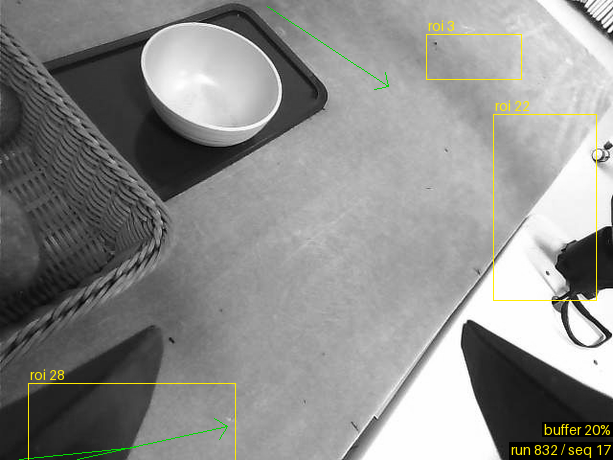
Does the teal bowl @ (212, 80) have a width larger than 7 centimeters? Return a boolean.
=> true
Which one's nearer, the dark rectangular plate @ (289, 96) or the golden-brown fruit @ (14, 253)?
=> the golden-brown fruit
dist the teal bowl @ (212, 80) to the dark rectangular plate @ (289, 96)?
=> 8.7 centimeters
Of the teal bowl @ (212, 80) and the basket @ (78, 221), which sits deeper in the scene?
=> the teal bowl
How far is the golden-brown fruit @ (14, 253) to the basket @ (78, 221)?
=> 7.0 centimeters
